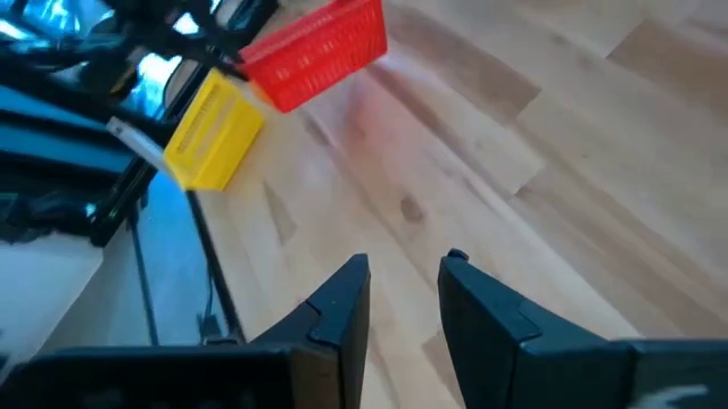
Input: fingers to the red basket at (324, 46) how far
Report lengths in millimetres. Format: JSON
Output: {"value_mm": 307}
